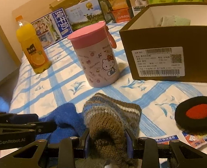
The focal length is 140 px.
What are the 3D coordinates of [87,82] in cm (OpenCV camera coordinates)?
(-4.4, -0.5, 38.9)

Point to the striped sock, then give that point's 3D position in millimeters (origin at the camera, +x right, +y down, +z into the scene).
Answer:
(108, 120), at (5, 32, 124)

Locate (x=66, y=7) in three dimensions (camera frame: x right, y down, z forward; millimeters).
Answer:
(-410, -850, 1395)

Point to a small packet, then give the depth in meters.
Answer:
(197,138), 0.162 meters

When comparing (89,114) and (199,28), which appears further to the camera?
(199,28)

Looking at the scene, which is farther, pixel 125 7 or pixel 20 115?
pixel 125 7

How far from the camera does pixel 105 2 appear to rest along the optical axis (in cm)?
81.8

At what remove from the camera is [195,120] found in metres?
0.18

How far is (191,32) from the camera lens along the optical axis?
200 mm

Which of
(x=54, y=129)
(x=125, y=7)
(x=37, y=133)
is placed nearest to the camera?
(x=37, y=133)

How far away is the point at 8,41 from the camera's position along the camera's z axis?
1.48 m

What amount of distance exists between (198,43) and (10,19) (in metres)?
1.91

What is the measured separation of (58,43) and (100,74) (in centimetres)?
69.9

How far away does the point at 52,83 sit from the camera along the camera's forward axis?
1.504ft

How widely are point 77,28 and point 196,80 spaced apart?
37.34 inches

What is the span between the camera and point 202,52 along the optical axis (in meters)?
0.21

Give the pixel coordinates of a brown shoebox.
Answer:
[182,48]

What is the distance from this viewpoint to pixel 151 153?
71 mm

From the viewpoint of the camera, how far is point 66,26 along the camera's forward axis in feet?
3.20

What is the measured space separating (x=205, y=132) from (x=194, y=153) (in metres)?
0.14
